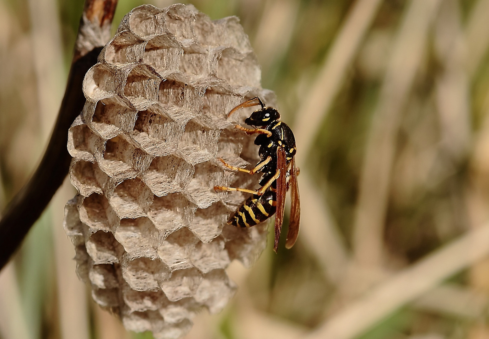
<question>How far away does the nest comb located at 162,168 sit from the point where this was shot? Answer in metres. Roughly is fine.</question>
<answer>0.08 m</answer>
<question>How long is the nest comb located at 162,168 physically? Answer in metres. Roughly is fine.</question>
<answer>0.04 m</answer>
